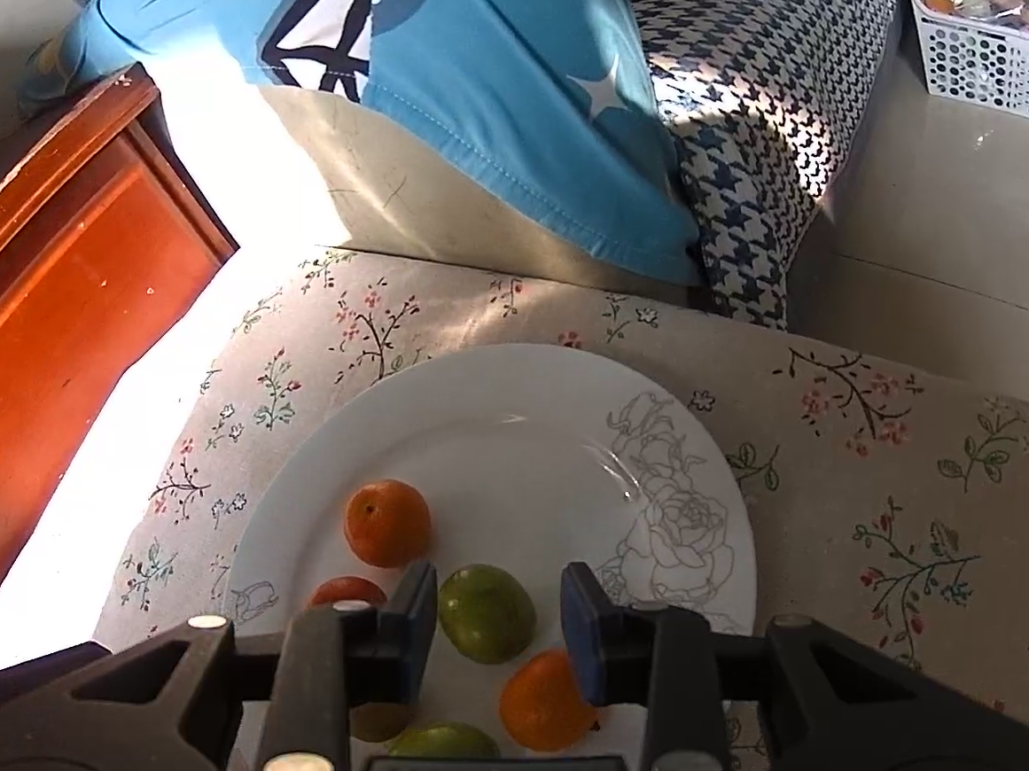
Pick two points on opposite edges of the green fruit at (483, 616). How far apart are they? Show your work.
True size ≈ 2.9 cm
Opposite edges: (450, 642), (522, 586)
Size in the image = √((522 - 450)² + (642 - 586)²) = 91 px
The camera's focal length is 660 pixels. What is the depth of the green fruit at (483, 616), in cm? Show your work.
Depth = focal length · true size / size in the image = 660 · 2.9 / 91 = 21.0 cm
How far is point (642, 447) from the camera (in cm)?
22.6
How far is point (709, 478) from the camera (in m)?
0.206
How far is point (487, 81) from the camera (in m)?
0.217
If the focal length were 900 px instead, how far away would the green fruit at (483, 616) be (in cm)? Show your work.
Depth = focal length · true size / size in the image = 900 · 2.9 / 91 = 28.7 cm
